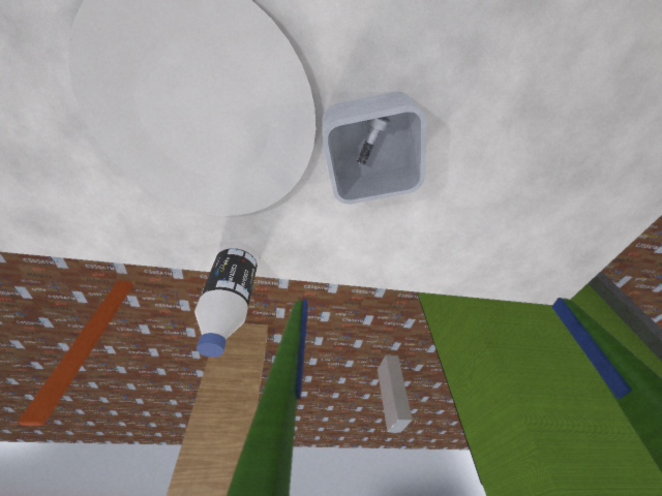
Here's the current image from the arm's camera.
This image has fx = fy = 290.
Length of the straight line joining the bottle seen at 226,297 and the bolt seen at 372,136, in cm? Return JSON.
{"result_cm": 25.5}
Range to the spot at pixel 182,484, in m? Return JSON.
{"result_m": 1.396}
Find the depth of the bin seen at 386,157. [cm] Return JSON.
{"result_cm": 35.6}
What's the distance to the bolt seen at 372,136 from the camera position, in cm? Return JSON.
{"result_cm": 32.2}
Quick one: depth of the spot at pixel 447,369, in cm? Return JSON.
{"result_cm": 141.3}
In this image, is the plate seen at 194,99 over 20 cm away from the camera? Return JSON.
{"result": true}
